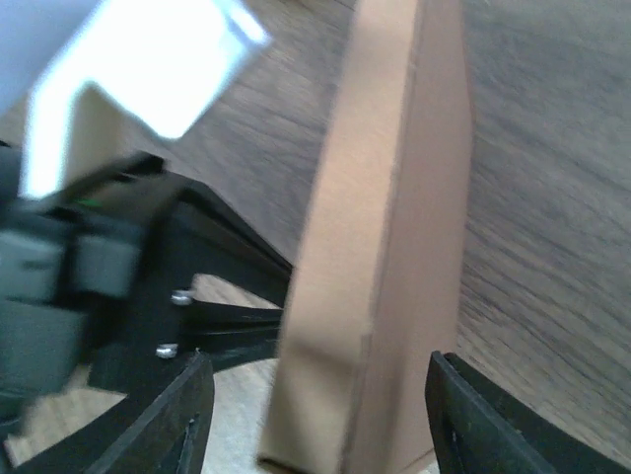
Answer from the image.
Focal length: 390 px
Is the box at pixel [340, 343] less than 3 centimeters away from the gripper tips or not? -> yes
